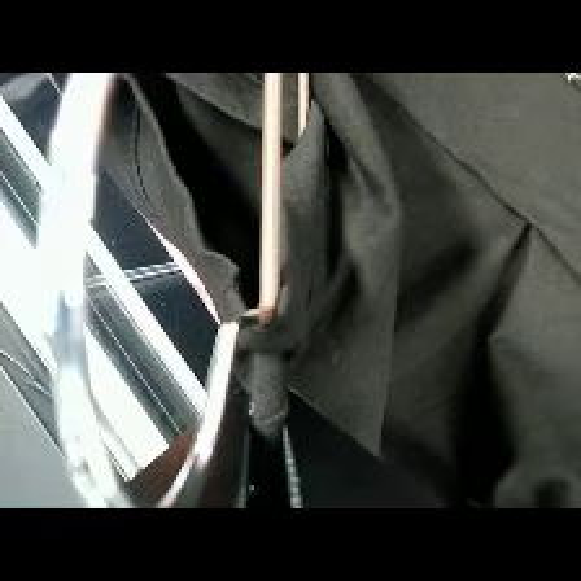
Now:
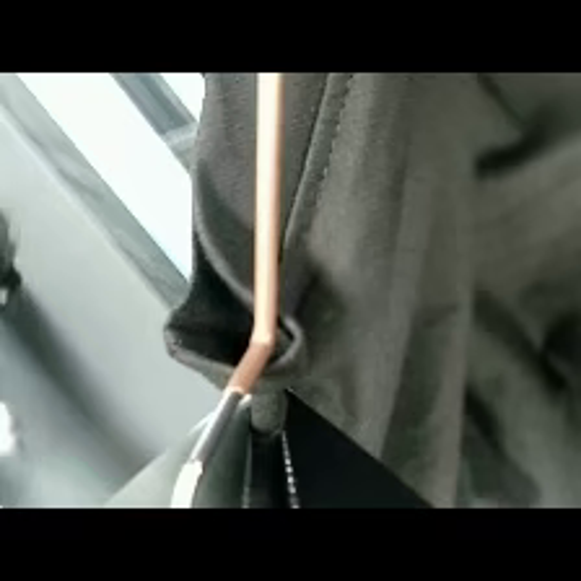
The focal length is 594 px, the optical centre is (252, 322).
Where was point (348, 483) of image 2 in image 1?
on the gripper
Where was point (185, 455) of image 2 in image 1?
on the gripper
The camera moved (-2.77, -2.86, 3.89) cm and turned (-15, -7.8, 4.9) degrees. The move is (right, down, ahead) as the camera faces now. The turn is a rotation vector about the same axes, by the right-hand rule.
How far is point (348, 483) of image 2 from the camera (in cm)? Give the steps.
In image 1: it moves with the camera, so can't triangulate
Depth ≈ 10.5 cm
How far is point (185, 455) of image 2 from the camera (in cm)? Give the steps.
In image 1: it moves with the camera, so can't triangulate
Depth ≈ 11.8 cm
